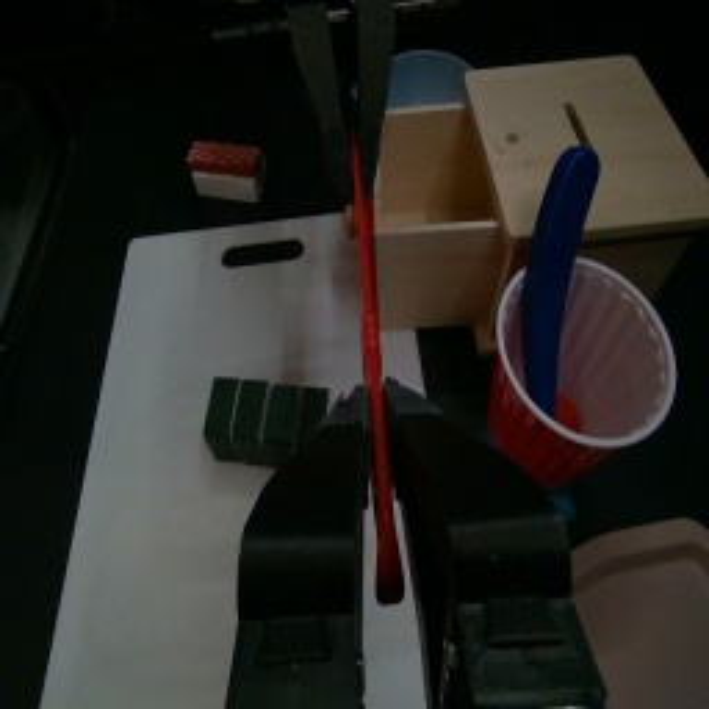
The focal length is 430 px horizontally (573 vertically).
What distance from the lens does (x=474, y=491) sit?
0.260 ft

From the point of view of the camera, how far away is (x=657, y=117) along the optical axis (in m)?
0.327

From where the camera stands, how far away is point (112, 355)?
15.05 inches

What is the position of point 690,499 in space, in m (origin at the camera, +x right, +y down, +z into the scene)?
(0.246, 0.080, 0.317)

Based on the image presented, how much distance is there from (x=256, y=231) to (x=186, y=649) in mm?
289

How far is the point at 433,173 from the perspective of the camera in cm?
41.5

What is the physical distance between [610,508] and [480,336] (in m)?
0.136

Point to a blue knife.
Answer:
(560, 264)

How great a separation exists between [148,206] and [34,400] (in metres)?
0.186

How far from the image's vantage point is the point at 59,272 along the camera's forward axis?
42.7 cm

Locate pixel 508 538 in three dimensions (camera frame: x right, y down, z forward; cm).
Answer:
(2.5, 2.3, 7.2)

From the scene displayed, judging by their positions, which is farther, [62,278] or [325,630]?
[62,278]

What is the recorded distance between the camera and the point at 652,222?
0.279 metres

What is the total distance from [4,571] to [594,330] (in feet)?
1.396

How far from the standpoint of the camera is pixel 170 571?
0.996ft

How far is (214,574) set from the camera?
303 mm

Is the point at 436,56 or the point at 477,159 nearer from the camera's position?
the point at 477,159

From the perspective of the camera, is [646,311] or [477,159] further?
[477,159]
